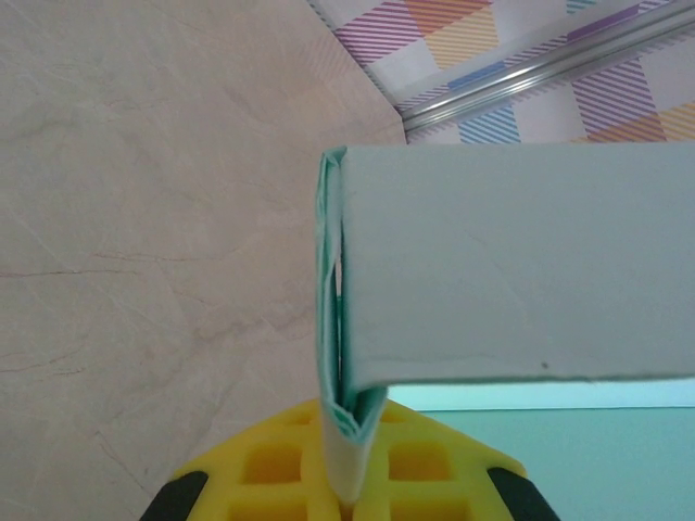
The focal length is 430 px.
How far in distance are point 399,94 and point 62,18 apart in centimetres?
56.8

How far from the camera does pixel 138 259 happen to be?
0.614 ft

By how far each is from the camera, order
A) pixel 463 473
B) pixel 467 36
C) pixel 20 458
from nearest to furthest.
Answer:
1. pixel 463 473
2. pixel 20 458
3. pixel 467 36

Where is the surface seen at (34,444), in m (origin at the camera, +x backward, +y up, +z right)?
(-0.136, -0.059, -0.099)

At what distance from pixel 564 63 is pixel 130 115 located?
655 millimetres

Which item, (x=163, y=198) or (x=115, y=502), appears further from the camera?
(x=163, y=198)

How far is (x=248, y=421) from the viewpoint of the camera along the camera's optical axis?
223 millimetres

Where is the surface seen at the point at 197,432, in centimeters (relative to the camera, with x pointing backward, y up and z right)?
(-19.3, -7.8, -6.6)

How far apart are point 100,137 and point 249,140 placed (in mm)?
114

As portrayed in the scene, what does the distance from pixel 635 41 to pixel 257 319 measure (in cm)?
68.0

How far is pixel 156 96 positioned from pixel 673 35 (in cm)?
71.5

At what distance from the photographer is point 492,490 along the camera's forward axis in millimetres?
57

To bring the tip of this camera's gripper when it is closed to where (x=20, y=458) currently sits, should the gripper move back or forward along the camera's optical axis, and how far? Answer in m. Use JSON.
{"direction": "forward", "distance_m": 0.039}

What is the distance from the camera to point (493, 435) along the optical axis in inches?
5.19

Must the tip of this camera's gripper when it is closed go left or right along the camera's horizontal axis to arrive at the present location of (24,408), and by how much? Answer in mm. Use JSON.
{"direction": "left", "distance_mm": 103}

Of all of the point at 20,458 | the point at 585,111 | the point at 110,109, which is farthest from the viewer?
the point at 585,111

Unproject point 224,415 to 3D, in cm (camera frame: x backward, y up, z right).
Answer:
(-21.0, -7.6, -5.8)

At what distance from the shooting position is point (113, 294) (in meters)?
0.173

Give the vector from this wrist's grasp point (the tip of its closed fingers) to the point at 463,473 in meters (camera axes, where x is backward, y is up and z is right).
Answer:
(0.032, 0.005, 0.017)

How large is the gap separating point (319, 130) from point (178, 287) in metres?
0.238

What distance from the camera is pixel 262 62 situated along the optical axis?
0.326m

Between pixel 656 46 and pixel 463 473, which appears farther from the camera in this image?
pixel 656 46

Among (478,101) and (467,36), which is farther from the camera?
(478,101)

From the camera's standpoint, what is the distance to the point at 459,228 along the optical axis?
0.196 ft

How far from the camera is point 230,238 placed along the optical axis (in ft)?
0.808

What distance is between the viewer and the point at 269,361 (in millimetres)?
251

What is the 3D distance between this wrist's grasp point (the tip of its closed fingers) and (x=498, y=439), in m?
0.065
